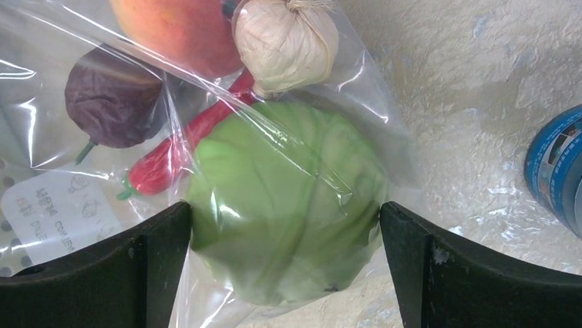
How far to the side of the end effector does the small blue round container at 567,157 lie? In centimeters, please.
Right 12.0 cm.

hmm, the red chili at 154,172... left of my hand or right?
Left.

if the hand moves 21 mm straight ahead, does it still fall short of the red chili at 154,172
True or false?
True.

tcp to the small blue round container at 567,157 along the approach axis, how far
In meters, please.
0.011 m.

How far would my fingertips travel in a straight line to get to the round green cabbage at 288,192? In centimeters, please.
1.6 cm.

